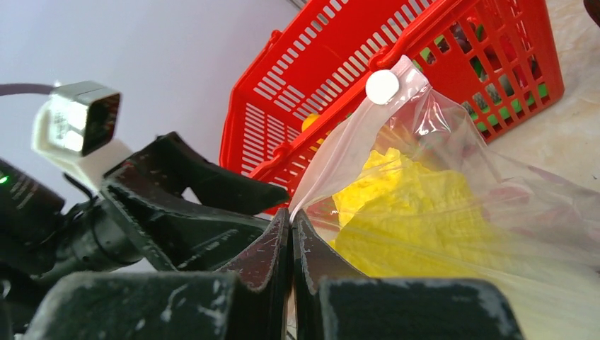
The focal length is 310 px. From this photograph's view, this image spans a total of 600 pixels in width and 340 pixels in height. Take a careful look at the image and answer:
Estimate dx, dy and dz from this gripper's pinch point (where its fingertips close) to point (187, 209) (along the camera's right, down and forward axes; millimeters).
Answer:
(-71, 4, 53)

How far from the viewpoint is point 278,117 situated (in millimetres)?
663

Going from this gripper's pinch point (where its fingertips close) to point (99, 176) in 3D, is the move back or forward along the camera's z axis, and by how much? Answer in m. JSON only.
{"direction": "forward", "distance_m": 0.060}

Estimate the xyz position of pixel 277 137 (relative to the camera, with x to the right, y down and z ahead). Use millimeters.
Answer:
(-46, -70, 625)

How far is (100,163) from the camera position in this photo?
21.3 cm

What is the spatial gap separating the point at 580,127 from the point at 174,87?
0.708m

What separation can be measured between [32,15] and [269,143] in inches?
19.00

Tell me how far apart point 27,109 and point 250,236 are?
609 millimetres

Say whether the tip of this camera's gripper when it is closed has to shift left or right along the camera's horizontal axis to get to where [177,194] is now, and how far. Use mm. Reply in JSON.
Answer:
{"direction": "left", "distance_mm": 99}

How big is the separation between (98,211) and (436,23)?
0.310m

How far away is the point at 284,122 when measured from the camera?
0.671m

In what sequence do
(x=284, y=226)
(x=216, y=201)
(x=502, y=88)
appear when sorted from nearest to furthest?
1. (x=284, y=226)
2. (x=216, y=201)
3. (x=502, y=88)

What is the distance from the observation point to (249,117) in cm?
60.4

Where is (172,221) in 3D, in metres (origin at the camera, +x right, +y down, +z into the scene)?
(-0.083, 0.032, 0.197)

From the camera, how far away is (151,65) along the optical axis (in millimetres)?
657

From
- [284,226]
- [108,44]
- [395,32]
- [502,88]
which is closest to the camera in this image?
[284,226]

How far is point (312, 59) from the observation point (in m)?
0.588

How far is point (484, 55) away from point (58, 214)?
405 millimetres

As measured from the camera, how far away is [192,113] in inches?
28.11

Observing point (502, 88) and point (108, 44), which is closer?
point (502, 88)

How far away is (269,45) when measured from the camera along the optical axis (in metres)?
0.574

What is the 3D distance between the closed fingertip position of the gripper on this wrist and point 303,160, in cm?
23.3

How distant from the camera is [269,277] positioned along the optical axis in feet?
0.234

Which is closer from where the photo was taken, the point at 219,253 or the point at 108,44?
the point at 219,253

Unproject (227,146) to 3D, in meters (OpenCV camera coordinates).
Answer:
(-0.124, -0.043, 0.521)

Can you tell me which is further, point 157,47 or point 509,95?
point 157,47

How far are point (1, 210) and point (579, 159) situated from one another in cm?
52.6
